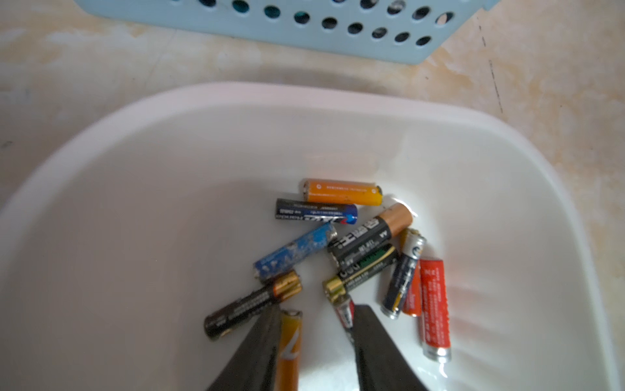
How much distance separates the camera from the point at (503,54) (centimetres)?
Approx. 18.8 centimeters
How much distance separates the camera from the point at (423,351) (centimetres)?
Approx. 12.2 centimeters
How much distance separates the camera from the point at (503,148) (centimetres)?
Approx. 8.1 centimeters
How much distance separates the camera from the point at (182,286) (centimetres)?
Approx. 10.3 centimeters
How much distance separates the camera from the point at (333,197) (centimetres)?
Approx. 11.8 centimeters
